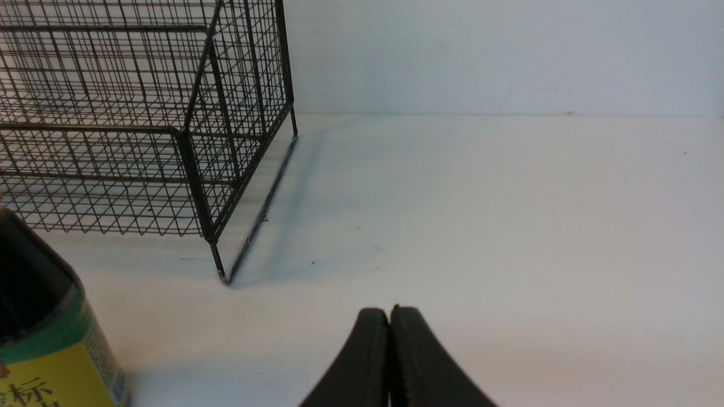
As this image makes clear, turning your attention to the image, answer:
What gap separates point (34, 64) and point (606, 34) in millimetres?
615

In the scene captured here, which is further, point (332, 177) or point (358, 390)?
point (332, 177)

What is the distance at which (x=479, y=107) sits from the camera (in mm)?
581

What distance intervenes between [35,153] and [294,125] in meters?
0.27

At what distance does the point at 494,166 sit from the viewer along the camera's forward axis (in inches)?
19.51

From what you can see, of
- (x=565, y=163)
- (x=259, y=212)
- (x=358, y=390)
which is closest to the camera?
(x=358, y=390)

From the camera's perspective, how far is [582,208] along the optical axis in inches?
17.21

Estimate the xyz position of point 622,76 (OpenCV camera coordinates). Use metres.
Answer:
(0.262, -0.143, 0.542)

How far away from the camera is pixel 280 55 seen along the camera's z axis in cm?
50.0

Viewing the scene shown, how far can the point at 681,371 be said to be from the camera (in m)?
0.30

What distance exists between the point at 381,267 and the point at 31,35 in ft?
1.56

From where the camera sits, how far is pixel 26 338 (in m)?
0.21

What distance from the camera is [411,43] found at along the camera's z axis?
54.4cm

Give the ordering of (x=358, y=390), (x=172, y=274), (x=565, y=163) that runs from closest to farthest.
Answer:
(x=358, y=390) → (x=172, y=274) → (x=565, y=163)

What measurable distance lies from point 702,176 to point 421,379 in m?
0.49

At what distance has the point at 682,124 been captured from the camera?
0.56m

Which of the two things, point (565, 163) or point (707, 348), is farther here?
point (565, 163)

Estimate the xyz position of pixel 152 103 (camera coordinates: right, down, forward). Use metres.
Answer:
(-0.254, -0.126, 0.595)

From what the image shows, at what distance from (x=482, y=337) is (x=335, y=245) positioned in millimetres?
138

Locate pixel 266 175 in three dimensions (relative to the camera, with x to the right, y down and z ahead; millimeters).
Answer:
(-102, -36, 491)

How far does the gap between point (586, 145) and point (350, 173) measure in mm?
244

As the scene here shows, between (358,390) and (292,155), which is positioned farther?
(292,155)

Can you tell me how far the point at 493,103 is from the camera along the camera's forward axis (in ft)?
1.89
